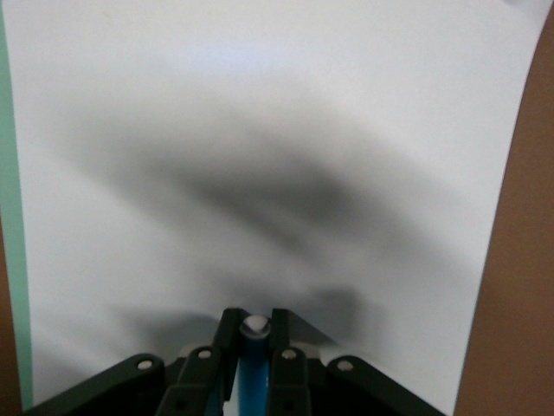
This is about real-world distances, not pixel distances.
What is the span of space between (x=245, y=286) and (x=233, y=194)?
43 mm

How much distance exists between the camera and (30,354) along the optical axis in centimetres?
16.6

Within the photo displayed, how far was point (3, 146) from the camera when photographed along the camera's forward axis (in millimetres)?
145

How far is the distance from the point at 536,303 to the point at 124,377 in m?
0.17

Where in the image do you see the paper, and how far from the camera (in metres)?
(260,131), 0.140 metres

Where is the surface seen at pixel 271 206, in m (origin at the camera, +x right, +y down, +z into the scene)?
(-0.003, -0.001, 0.146)

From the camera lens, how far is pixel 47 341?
164 mm

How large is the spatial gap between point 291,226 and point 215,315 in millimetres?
56

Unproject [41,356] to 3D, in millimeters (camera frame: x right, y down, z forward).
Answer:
(-119, 74, 166)

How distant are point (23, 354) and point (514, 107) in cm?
25.3

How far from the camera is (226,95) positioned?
0.450 feet

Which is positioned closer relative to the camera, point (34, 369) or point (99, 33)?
point (99, 33)

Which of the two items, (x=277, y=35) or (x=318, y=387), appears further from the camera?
(x=277, y=35)

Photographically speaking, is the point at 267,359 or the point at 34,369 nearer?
the point at 267,359

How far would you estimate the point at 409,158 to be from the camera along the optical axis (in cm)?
14.0

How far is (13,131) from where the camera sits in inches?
5.65

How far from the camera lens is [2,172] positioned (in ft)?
0.48

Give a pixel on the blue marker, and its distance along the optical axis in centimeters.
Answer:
(254, 368), 14.2 centimeters

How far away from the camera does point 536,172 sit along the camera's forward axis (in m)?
0.14
